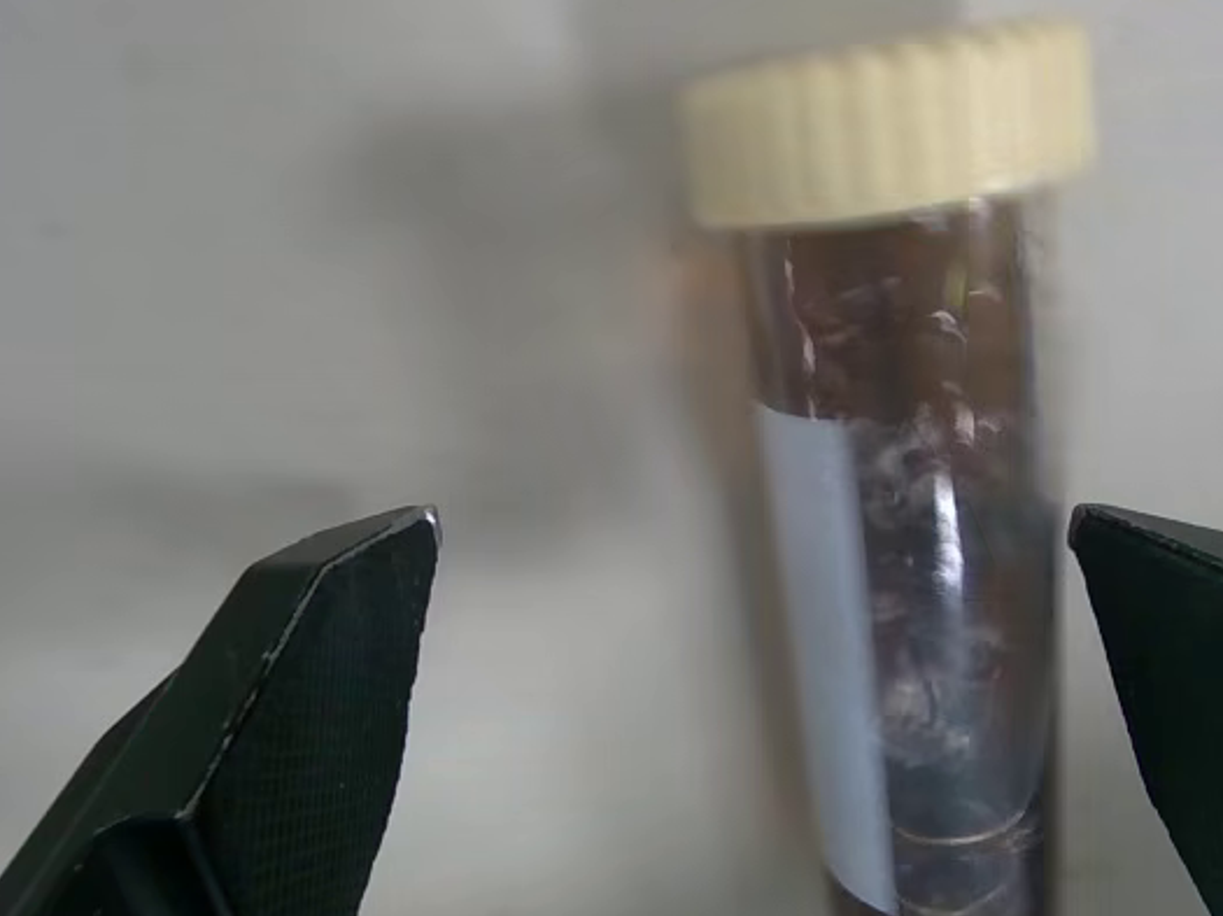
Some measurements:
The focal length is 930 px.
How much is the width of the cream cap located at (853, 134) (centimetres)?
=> It's about 1.4 centimetres across.
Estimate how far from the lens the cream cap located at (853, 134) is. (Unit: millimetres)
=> Approximately 80 millimetres.
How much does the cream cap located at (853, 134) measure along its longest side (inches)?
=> Approximately 1.5 inches.
